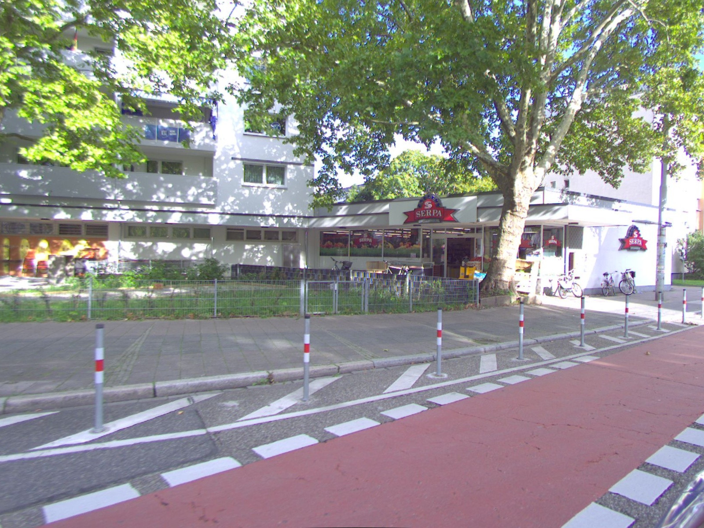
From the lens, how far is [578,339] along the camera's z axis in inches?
356

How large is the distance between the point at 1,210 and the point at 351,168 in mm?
15647

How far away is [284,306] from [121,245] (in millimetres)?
15004

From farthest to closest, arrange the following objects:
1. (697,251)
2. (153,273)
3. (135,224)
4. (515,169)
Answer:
(697,251)
(135,224)
(153,273)
(515,169)

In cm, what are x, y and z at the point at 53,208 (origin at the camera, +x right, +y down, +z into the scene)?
(-1361, -245, 2009)

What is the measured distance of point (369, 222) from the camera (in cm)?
2086

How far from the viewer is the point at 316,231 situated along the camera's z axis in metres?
25.5

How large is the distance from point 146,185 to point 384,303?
643 inches

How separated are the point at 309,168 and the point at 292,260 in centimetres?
525

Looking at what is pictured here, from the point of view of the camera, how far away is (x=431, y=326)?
973 cm

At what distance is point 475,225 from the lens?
20.6 m

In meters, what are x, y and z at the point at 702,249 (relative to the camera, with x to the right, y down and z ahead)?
(28.03, -1.11, 34.46)

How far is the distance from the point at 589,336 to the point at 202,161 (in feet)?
70.8

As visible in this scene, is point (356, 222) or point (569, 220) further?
point (356, 222)

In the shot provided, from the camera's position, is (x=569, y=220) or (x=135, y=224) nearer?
(x=569, y=220)

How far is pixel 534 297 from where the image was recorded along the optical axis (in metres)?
14.7

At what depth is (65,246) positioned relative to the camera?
21.9 metres

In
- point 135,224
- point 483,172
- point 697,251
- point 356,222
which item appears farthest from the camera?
point 697,251

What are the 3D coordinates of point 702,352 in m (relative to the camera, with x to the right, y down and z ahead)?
(6.18, 1.50, 7.63)

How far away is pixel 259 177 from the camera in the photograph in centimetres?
2528

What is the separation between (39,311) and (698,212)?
1879 inches

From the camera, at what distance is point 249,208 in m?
24.4

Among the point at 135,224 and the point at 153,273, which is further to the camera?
the point at 135,224
